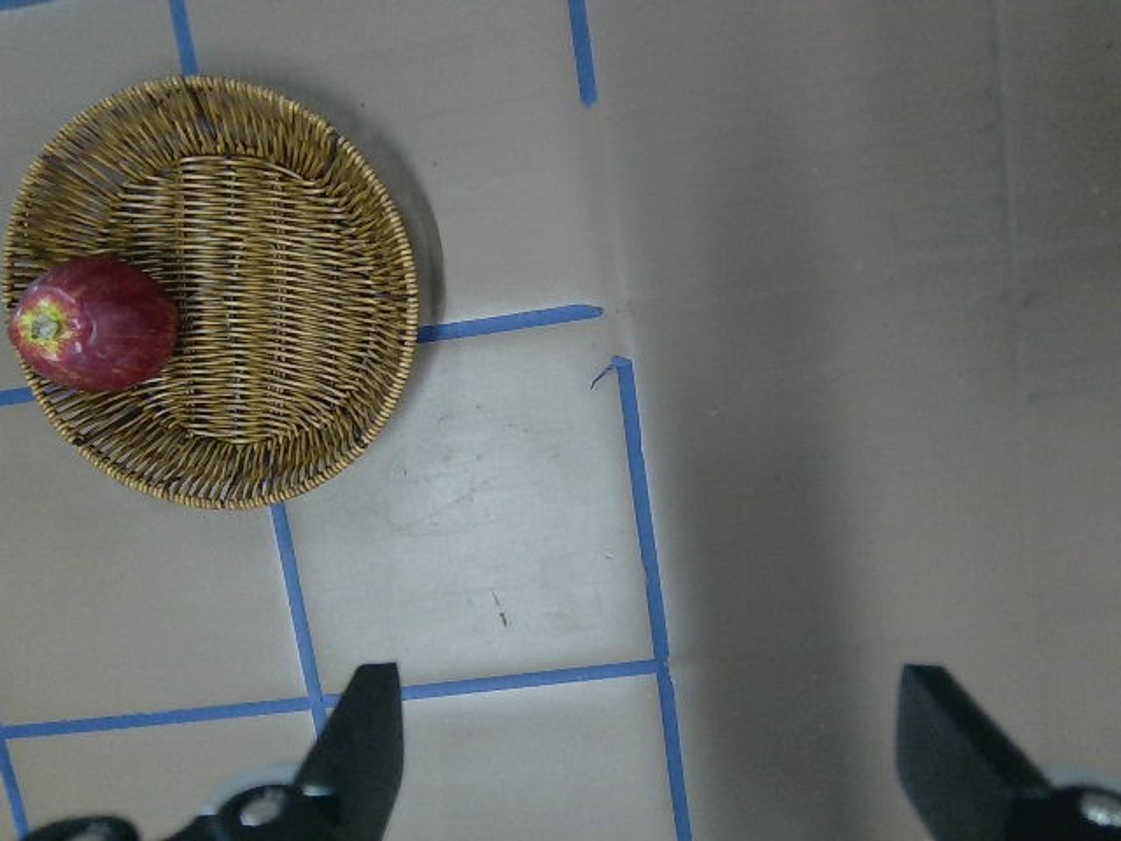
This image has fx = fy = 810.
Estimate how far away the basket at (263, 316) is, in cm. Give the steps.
True size ≈ 25.0 cm
Edges: (156, 81), (270, 504)
Apparent size = sqrt((270 - 156)^2 + (504 - 81)^2) = 438 px
Depth = focal length * true size / apparent size = 810 * 25.0 / 438 = 46.2 cm
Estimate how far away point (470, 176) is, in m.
0.489
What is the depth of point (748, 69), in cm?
47.4
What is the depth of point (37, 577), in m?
0.537
